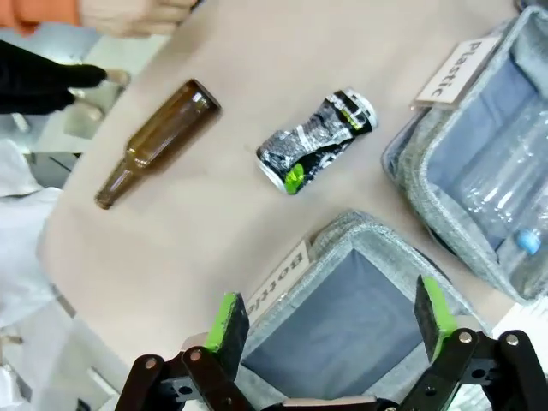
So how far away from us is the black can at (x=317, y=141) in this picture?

around 30.6cm

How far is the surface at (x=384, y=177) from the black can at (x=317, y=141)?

around 9.3cm

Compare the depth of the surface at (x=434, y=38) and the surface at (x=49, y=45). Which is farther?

the surface at (x=49, y=45)

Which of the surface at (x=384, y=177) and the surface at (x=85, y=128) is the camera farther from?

the surface at (x=85, y=128)

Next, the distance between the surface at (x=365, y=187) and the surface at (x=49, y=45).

around 192.7cm

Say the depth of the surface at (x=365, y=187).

around 34.2cm

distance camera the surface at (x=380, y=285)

around 33.9cm

